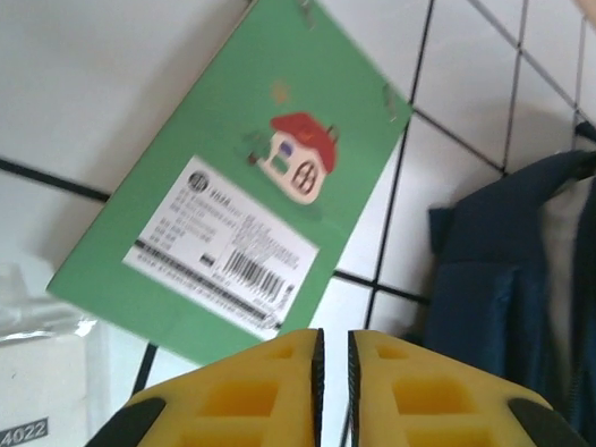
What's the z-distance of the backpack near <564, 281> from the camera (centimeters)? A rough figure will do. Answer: approx. 22 cm
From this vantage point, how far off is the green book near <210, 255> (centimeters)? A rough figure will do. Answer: approx. 16 cm
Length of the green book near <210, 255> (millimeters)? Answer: approx. 145 mm
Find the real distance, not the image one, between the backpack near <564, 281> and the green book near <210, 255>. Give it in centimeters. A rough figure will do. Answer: approx. 17 cm
